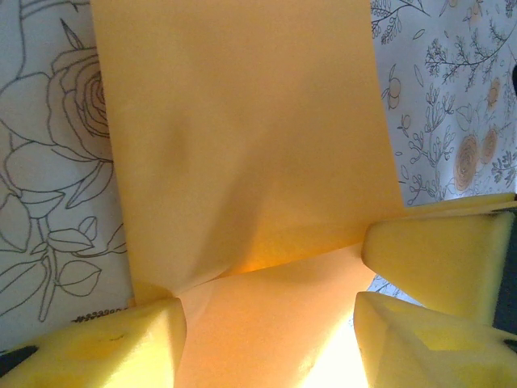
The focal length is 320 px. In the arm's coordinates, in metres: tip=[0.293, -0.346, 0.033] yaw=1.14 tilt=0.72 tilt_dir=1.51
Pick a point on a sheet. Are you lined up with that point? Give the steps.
Sheet: pixel (242, 145)
Going straight down, the gripper lands at: (242, 293)
Gap right in the image ≈ 0.000 m
Gap up in the image ≈ 0.048 m
Image right, in the arm's axes = (cos(yaw), sin(yaw)) = (cos(1.14), sin(1.14)) = (0.418, 0.909)
Image up, in the arm's axes = (-sin(yaw), cos(yaw)) = (-0.909, 0.418)
Move = gap right × image right + gap up × image up = 0.000 × (0.418, 0.909) + 0.048 × (-0.909, 0.418) = (-0.044, 0.020) m
Goal = tip + move = (0.293, -0.346) + (-0.044, 0.020) = (0.249, -0.326) m
Length of the move = √((-0.044)² + 0.020²) = 0.048 m
Lined up (within 0.02 m)? 0.048 ≥ 0.02, so no
